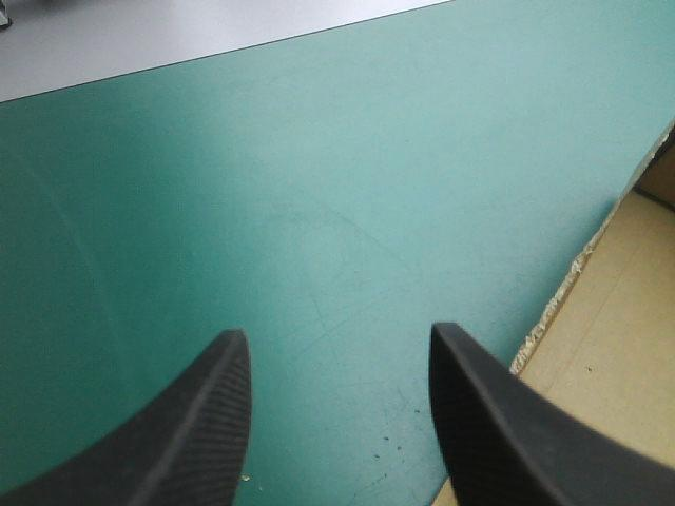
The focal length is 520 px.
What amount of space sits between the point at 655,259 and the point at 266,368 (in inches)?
12.91

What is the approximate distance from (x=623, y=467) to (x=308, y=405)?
343 mm

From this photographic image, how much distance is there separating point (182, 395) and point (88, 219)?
16.99 inches

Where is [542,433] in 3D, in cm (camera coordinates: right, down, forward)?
(2.9, 2.9, 7.3)

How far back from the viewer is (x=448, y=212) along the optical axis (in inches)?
18.47

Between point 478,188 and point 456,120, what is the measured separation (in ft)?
0.273

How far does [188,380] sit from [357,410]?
31.2cm

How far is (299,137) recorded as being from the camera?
0.517 m

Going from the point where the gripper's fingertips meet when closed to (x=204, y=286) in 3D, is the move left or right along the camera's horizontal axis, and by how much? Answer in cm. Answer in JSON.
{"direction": "left", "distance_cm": 11.0}

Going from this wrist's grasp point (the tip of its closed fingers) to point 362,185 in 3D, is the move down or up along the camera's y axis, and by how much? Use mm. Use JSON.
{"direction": "up", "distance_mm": 71}

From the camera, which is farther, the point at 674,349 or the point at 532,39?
the point at 532,39

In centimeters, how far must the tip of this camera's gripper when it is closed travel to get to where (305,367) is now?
29.2

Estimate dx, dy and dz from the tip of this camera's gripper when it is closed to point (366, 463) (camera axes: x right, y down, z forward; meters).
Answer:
(0.021, 0.133, 0.246)

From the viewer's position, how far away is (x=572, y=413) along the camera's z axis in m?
0.372

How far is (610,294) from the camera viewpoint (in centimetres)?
41.8

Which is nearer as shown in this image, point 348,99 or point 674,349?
point 674,349

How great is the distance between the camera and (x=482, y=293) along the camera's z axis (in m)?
0.428

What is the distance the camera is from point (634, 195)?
464 millimetres

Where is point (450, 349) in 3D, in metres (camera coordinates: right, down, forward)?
(0.023, 0.024, 0.100)

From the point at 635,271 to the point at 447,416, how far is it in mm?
393

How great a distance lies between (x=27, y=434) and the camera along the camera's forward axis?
379 mm

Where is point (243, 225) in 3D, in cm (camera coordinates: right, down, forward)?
(-8.1, -0.2, 46.6)

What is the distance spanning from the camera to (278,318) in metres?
0.421

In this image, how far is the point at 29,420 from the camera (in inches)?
15.14

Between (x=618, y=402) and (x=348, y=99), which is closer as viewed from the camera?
(x=618, y=402)
